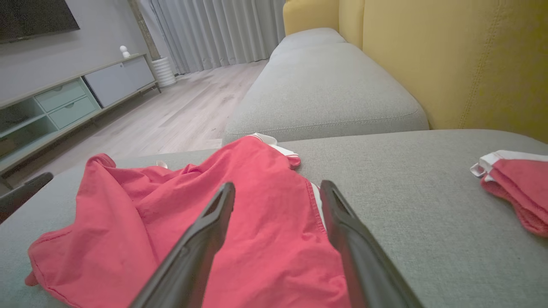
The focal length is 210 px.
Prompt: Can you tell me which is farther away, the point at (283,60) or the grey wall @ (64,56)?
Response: It would be the grey wall @ (64,56).

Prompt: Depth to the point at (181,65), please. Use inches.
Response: Roughly 141.6 in from the viewpoint.

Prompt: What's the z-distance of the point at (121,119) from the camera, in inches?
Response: About 85.0 in from the camera.

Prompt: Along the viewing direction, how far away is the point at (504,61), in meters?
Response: 0.364 m, roughly.

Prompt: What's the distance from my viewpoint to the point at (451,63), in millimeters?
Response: 448 mm or so.

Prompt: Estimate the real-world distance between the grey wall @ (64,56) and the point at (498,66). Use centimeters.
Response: Approximately 306.2 cm.

